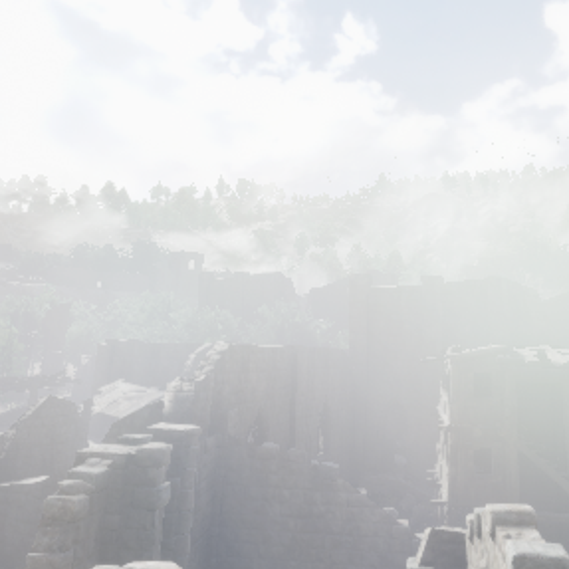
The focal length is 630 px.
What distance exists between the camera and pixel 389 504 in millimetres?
37611

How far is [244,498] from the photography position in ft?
86.7

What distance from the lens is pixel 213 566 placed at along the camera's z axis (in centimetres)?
2604

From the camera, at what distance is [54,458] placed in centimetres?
3342

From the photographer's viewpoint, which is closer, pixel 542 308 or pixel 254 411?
pixel 254 411

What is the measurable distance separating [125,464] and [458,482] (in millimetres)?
13472

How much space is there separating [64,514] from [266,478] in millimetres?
11575

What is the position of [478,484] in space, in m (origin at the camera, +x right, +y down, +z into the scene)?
(7.58, 7.53, 25.19)

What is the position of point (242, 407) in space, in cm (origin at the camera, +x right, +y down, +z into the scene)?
(-154, 513, 2926)

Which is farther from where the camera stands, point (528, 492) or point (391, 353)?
point (391, 353)

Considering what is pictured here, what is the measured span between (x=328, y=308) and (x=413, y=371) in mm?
36299

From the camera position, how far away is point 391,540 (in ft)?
82.7

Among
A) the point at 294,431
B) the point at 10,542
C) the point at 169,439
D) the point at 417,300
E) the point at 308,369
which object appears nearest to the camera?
the point at 169,439

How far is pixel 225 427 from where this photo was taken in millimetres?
26673

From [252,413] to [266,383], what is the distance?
162cm

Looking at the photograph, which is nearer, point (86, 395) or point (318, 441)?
point (318, 441)

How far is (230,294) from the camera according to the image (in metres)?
74.3

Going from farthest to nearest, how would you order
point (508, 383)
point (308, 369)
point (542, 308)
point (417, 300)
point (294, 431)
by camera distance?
1. point (417, 300)
2. point (542, 308)
3. point (308, 369)
4. point (294, 431)
5. point (508, 383)

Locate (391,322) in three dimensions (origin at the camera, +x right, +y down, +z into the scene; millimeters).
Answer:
(7360, 2455, 42772)

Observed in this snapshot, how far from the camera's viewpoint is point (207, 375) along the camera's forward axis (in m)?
25.7

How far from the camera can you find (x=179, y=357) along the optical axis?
49186 millimetres

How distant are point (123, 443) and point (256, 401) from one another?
11.6 m

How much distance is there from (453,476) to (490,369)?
4.24 metres
